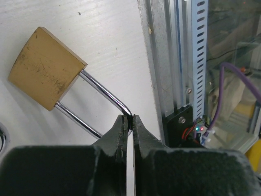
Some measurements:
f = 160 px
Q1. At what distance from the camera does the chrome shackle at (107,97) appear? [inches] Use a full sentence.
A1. From where the picture was taken, the chrome shackle at (107,97) is about 5.5 inches away.

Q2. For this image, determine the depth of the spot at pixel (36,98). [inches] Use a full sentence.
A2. The z-distance from the camera to the spot at pixel (36,98) is 5.3 inches.

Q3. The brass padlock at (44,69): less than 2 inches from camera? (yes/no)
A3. No.

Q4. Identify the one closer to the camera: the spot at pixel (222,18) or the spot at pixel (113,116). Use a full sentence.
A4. Of the spot at pixel (222,18) and the spot at pixel (113,116), the one in front from the camera's view is the spot at pixel (113,116).

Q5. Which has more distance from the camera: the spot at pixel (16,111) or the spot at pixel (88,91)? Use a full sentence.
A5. Of the pair the spot at pixel (88,91) and the spot at pixel (16,111), the one farther out is the spot at pixel (88,91).

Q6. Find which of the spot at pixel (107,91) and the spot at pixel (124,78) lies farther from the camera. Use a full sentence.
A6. When the spot at pixel (107,91) and the spot at pixel (124,78) are compared by camera distance, the farther is the spot at pixel (124,78).

